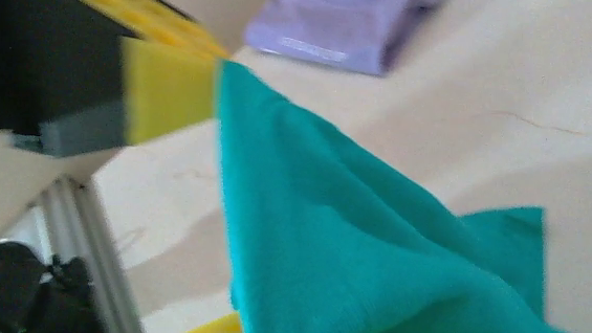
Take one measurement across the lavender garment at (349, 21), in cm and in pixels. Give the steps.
Real size ≈ 24.9 cm
Edges: (248, 24), (426, 19)
Apparent size = √((426 - 248)² + (24 - 19)²) = 178 px
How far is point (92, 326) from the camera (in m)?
0.453
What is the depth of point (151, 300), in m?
0.446
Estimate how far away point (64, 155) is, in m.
0.144
